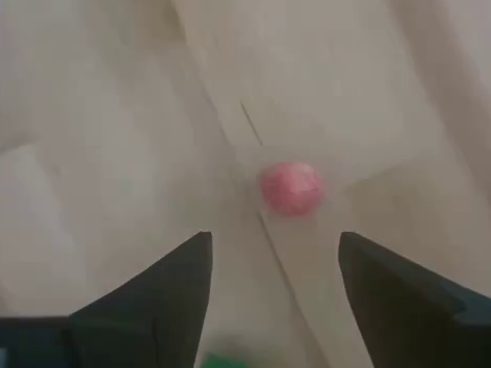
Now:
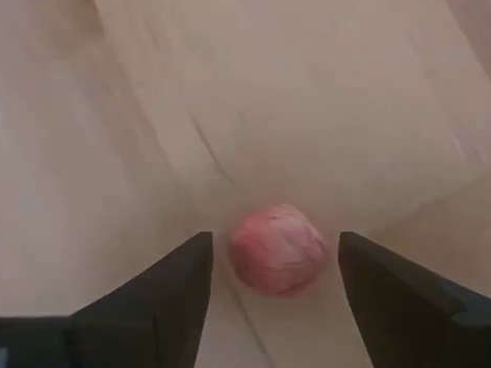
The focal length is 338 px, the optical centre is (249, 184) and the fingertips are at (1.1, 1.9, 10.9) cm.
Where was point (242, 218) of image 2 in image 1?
[268, 167]
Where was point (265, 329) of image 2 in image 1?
[279, 238]
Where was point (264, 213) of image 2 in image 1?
[285, 163]
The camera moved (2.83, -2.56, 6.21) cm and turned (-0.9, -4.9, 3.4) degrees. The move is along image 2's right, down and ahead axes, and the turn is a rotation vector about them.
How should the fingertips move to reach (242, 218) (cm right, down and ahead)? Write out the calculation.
Same point in image 1: (268, 167)
Lens distortion: small
With the camera's turn undone = (268, 167) rotated by (0.9, 4.9, -3.4) degrees = (296, 160)
Disparity in y = 160 - 218 = -58 px
Pixels from centre = 160 - 184 = -24 px
Depth = (focal length × move down - pixels from centre × move ahead) / disparity = (338 × (-2.56) - (-24) × 6.21) / (-58) = (-865.28 - (-149.04)) / (-58) = -716.24 / (-58) = 12.3 cm
Right of the camera = (x - centre x) × depth / focal length = (242 - 249) × 12.3 / 338 = -0.3 cm
Down from the camera = (y - centre y) × depth / focal length = (218 - 184) × 12.3 / 338 = 1.2 cm
Offset = (right, down, depth) - fingertips = (-0.3, 1.2, 12.3) - (1.1, 1.9, 10.9) = (-1.4, -0.7, 1.4) cm
Would the fingertips close on that exact spot? no
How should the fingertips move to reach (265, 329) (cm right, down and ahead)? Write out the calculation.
Same point in image 1: (279, 238)
Lens distortion: small
With the camera's turn undone = (279, 238) rotated by (0.9, 4.9, -3.4) degrees = (311, 230)
Disparity in y = 230 - 329 = -99 px
Pixels from centre = 230 - 184 = 46 px
Depth = (focal length × move down - pixels from centre × move ahead) / disparity = (338 × (-2.56) - 46 × 6.21) / (-99) = (-865.28 - 285.66) / (-99) = -1150.94 / (-99) = 11.6 cm
Right of the camera = (x - centre x) × depth / focal length = (265 - 249) × 11.6 / 338 = 0.5 cm
Down from the camera = (y - centre y) × depth / focal length = (329 - 184) × 11.6 / 338 = 5.0 cm
Offset = (right, down, depth) - fingertips = (0.5, 5.0, 11.6) - (1.1, 1.9, 10.9) = (-0.6, 3.1, 0.7) cm
Would the fingertips close on that exact spot? no
